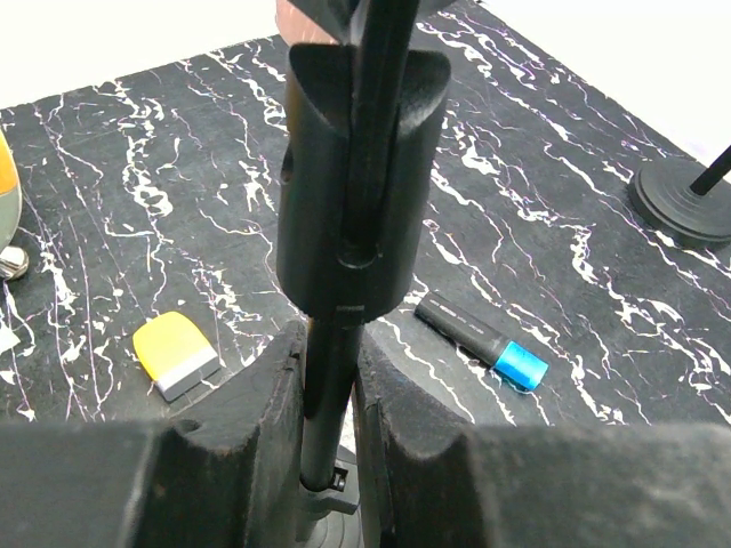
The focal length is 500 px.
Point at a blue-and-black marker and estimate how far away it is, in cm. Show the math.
Pixel: (481, 339)
Edges: (421, 299), (540, 380)
Span in pixels = √((540 - 421)² + (380 - 299)²) = 144 px
Physical span ≈ 10.5 cm
Distance from the camera = focal length × physical span / span in pixels = 500 × 10.5 / 144 = 36.5 cm
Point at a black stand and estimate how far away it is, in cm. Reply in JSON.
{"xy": [685, 200], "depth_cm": 48.5}
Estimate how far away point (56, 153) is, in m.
0.450
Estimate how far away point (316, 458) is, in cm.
13.1
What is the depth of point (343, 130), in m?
0.072
